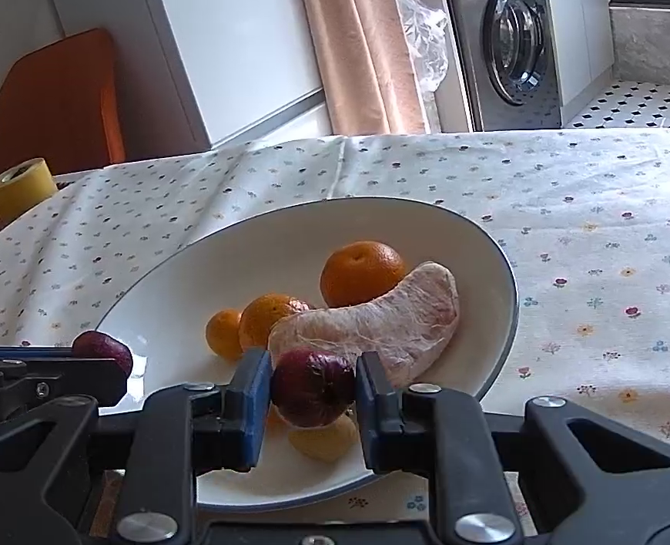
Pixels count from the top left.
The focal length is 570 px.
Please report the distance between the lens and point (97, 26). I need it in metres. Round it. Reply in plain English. 1.15 meters.
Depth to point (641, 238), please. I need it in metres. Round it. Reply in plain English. I'd say 0.29 meters.
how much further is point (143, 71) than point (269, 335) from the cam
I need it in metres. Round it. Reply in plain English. Looks like 0.86 meters.
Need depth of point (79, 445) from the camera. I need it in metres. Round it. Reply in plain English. 0.08 meters or so.
